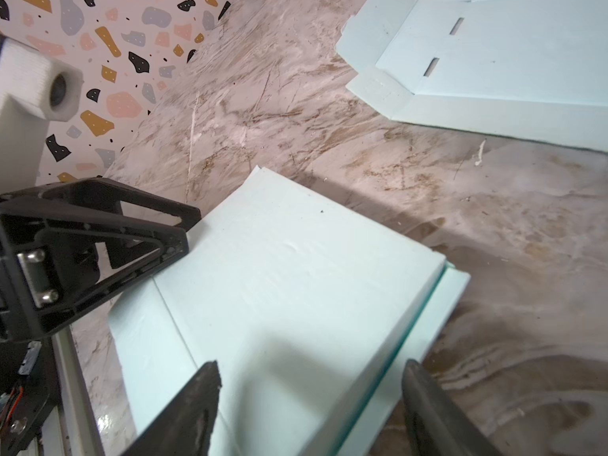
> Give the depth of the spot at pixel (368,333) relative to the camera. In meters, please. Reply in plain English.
The camera sees the spot at pixel (368,333) at a depth of 0.100 meters.
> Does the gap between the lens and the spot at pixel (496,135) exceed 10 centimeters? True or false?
True.
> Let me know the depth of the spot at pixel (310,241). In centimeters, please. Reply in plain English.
Looking through the camera, the spot at pixel (310,241) is about 13.6 centimeters away.
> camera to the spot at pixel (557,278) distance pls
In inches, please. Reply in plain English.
The spot at pixel (557,278) lies at roughly 4.8 inches from the camera.
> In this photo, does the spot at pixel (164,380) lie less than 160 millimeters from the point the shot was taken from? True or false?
True.
